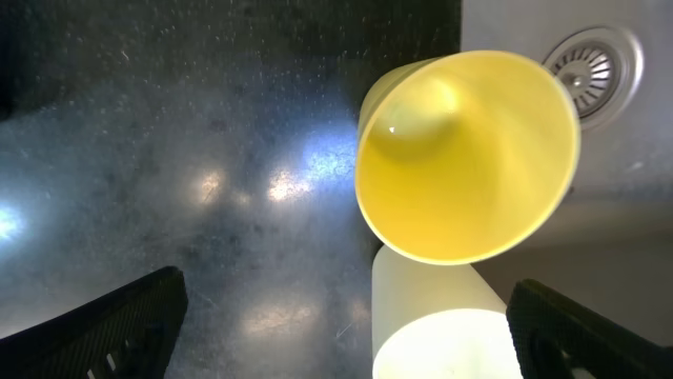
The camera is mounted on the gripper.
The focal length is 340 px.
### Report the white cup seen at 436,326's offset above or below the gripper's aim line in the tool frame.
Down by 1.6 in.

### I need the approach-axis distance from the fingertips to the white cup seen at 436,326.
About 1.4 in.

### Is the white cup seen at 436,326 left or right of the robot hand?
Right.

